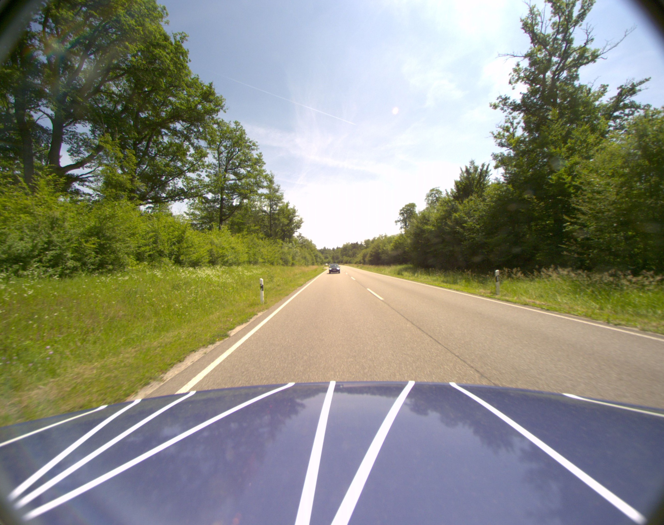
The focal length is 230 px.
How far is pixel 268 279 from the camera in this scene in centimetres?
2130

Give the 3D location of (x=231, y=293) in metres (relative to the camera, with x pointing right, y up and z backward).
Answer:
(-5.64, -1.59, -12.93)

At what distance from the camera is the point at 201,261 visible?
52.4 ft

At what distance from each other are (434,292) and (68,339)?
13.0 metres

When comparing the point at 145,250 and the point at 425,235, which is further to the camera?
the point at 425,235

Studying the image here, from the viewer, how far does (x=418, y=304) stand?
29.3ft

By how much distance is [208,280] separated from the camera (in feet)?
44.3

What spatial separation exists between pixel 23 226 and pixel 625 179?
74.4ft

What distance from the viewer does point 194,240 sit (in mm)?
14503

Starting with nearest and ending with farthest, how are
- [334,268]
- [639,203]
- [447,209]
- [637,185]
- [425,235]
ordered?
1. [639,203]
2. [637,185]
3. [447,209]
4. [425,235]
5. [334,268]

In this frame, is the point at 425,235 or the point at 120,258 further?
the point at 425,235

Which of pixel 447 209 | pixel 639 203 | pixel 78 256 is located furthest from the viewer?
pixel 447 209

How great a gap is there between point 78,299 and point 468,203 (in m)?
28.5

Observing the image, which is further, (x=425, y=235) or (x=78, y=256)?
(x=425, y=235)

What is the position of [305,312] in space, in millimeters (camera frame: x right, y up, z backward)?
(-969, -1644, -8176)

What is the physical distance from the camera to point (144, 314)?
7691 millimetres

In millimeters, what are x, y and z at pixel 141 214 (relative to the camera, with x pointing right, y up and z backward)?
(-14259, 3750, -17294)

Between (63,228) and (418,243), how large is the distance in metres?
30.8

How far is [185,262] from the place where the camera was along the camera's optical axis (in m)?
14.3

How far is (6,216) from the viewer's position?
293 inches

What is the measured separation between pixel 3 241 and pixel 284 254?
35264 mm

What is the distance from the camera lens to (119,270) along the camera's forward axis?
1044 centimetres

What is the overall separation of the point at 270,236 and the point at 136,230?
114 ft
